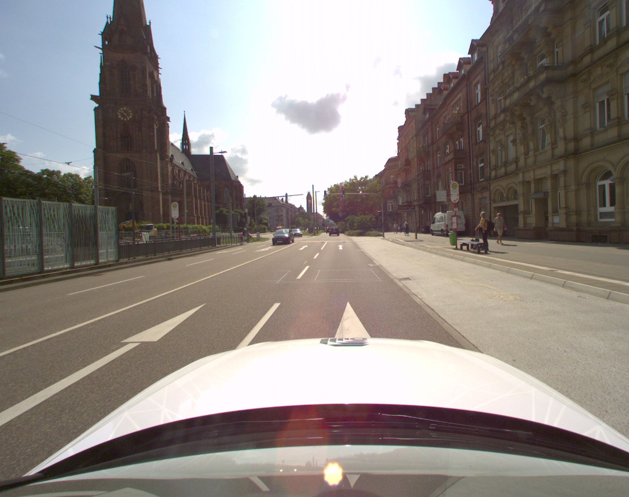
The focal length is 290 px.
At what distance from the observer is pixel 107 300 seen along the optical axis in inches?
290

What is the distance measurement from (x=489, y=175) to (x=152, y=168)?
72.9 metres

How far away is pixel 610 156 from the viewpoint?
41.3ft

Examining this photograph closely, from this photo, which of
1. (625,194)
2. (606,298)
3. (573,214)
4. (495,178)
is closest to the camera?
(606,298)

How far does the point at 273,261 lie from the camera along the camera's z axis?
46.1ft

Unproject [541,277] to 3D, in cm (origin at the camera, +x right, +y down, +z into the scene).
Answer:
(538, 68, 643)

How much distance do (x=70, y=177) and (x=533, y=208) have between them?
10481cm

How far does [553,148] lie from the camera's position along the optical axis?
1583 cm

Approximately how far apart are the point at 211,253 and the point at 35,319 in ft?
54.4

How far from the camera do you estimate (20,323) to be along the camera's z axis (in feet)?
18.7

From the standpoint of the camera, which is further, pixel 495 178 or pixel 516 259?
pixel 495 178

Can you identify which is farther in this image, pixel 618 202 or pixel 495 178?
pixel 495 178

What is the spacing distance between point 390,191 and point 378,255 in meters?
60.7

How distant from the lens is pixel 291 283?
819 centimetres

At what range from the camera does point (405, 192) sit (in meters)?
52.8

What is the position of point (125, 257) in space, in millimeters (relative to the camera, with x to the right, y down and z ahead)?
(-9511, 384, 15743)

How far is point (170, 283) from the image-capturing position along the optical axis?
9.09 meters

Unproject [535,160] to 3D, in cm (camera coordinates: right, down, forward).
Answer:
(1451, -569, 1739)

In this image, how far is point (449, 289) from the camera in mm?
6430

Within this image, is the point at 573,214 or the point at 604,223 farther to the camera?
the point at 573,214

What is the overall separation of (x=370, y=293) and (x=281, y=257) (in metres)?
9.91

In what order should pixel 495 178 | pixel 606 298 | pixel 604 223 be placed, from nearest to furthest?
pixel 606 298
pixel 604 223
pixel 495 178

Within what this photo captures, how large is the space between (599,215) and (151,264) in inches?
951
